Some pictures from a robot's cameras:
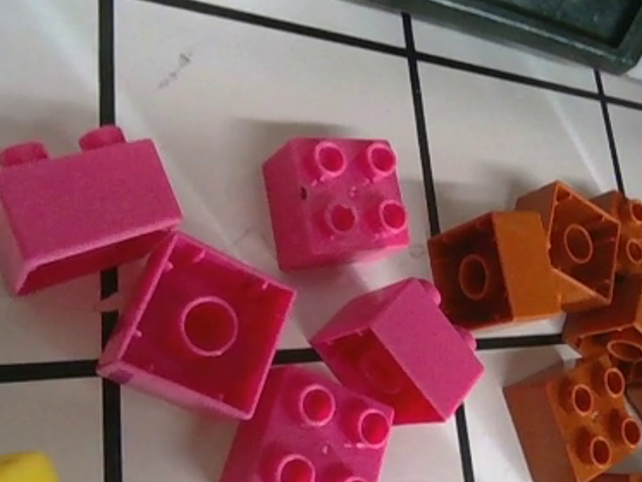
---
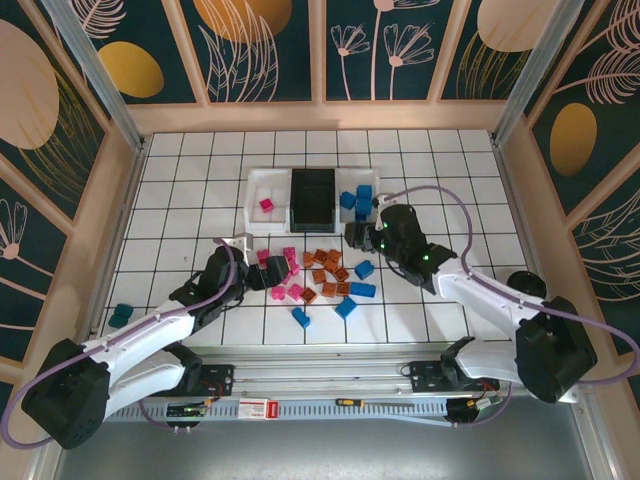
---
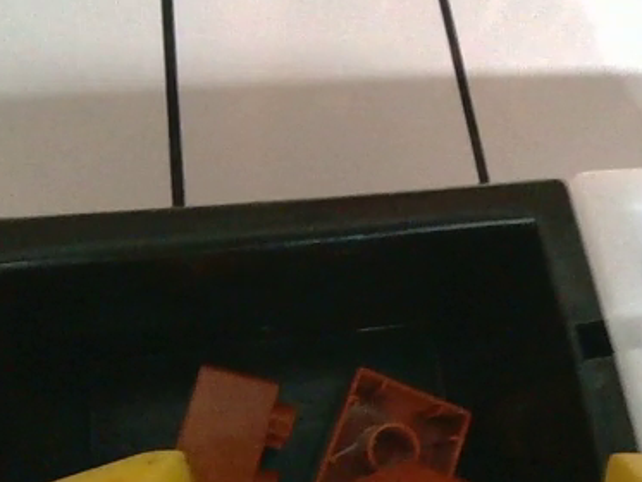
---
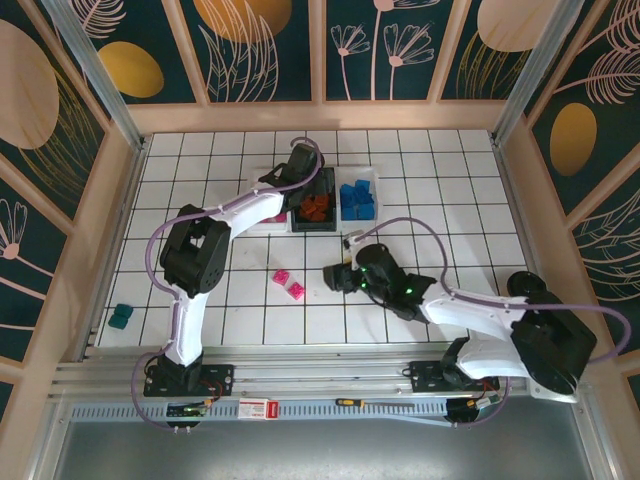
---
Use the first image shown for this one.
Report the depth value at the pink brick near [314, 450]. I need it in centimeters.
Depth: 15.8 centimetres.
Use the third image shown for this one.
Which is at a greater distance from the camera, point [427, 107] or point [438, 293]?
Point [427, 107] is more distant.
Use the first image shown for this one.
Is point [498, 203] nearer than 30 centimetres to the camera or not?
Yes
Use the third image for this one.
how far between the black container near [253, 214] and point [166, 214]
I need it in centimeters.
~1.6 centimetres
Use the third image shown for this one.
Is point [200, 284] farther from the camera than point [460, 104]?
No
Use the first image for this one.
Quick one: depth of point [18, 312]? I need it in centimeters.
It's 15.5 centimetres away.
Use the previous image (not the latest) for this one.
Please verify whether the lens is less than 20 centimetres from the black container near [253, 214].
Yes
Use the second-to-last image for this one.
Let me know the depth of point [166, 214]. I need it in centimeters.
The camera is 12.7 centimetres from point [166, 214].
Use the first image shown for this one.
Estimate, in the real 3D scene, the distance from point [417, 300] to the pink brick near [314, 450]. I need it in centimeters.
Roughly 4.3 centimetres in a straight line.
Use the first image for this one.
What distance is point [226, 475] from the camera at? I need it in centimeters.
The depth is 16.3 centimetres.
